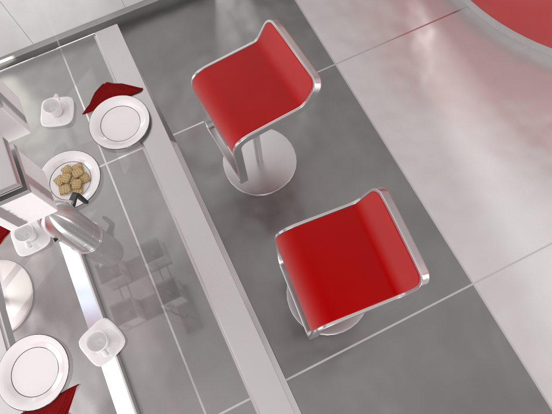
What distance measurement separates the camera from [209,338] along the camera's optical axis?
1.44 meters

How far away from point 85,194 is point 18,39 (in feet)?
5.97

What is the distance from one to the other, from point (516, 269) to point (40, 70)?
7.82ft

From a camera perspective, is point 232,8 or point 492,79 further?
point 232,8

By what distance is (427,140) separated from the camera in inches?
108

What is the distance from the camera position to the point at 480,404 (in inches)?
89.5

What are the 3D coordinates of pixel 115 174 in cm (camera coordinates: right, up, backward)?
(-55, 11, -163)

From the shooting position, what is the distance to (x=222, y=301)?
148 cm

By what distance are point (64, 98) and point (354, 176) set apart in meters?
1.55

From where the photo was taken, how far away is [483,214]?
258 cm

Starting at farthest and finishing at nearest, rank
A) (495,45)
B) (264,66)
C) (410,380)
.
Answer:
1. (495,45)
2. (410,380)
3. (264,66)

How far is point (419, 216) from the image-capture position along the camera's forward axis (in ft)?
8.49

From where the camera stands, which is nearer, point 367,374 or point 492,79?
point 367,374

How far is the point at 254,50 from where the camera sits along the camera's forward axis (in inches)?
82.3

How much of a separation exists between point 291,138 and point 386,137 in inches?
21.4

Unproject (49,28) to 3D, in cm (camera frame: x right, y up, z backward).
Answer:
(-137, 108, -288)

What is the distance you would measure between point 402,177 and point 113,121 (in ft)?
5.29

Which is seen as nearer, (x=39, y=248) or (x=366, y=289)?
(x=39, y=248)

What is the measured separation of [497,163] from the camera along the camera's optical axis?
8.78ft

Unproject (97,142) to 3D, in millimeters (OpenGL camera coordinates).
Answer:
(-618, 225, -1658)

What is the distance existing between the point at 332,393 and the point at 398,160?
4.25 feet

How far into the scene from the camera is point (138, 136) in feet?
5.46

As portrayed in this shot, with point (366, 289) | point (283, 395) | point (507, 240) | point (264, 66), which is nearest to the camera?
point (283, 395)
